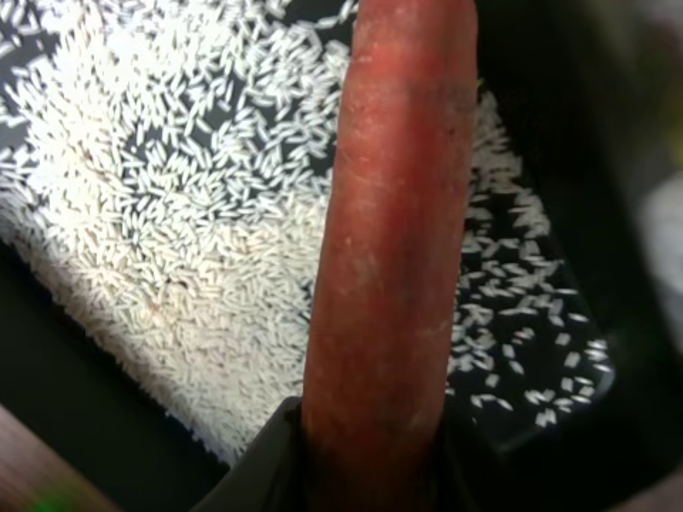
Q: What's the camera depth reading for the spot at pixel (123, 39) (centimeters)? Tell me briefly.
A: Estimated at 14.3 cm.
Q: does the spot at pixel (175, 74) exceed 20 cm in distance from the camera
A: no
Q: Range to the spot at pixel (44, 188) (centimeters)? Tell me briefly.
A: About 15.5 cm from the camera.
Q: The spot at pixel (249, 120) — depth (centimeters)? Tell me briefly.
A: 15.3 cm from the camera.
